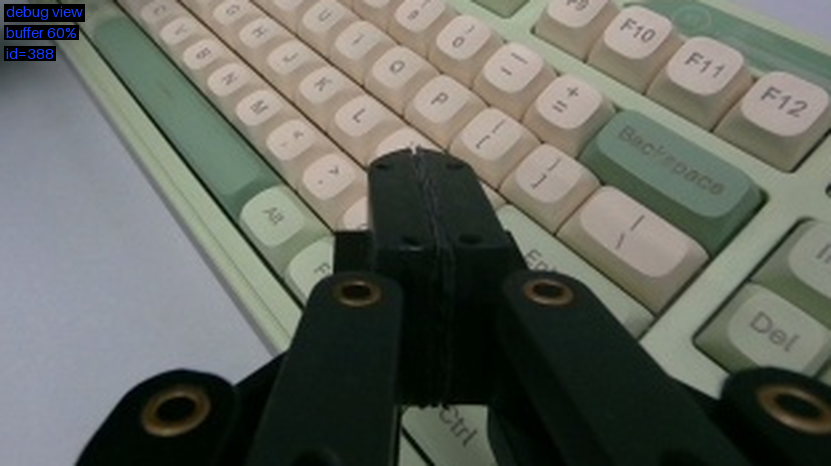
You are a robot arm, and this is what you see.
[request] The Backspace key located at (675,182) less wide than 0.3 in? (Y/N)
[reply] N
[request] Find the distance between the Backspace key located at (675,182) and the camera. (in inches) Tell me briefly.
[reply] Roughly 5.1 in.
